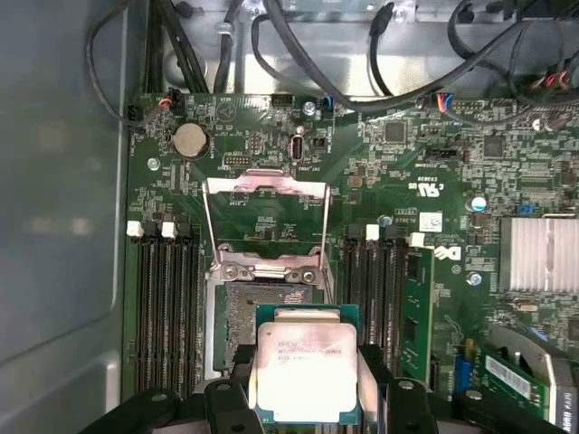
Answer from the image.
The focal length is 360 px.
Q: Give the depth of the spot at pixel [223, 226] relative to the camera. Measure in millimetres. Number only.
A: 219
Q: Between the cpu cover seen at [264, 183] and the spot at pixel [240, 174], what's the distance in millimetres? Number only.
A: 18
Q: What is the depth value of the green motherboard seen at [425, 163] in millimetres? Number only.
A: 213
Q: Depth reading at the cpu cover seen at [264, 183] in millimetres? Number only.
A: 208
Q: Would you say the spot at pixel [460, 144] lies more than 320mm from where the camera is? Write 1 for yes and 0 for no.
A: 0
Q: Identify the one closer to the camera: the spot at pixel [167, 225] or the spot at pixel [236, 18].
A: spot at pixel [167, 225]
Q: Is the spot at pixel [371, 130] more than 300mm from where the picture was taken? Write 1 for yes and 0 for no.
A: 0
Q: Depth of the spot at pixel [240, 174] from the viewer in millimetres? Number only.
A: 214
